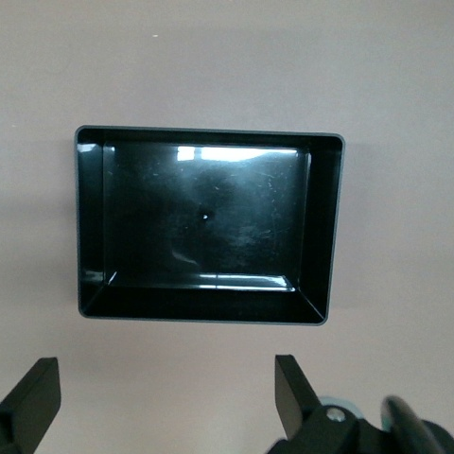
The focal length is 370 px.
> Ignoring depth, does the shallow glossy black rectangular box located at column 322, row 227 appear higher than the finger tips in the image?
yes
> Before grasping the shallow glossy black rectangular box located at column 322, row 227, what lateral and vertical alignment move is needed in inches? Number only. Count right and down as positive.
+7.4, -0.9
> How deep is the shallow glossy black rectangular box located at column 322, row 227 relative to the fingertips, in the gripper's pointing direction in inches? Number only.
13.0
